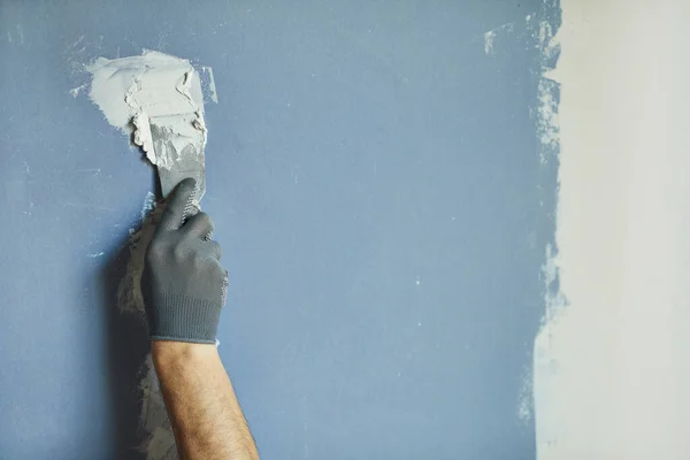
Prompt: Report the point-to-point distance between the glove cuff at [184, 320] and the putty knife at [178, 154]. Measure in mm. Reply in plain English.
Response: Going straight from the glove cuff at [184, 320] to the putty knife at [178, 154] covers 203 mm.

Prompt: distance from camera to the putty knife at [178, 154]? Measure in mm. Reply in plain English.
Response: Along the camera's viewing axis, the putty knife at [178, 154] is 1153 mm out.

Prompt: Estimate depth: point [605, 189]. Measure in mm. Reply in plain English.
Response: Point [605, 189] is at a depth of 1243 mm.

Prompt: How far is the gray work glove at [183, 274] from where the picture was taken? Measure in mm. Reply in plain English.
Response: From where the picture was taken, the gray work glove at [183, 274] is about 1111 mm away.

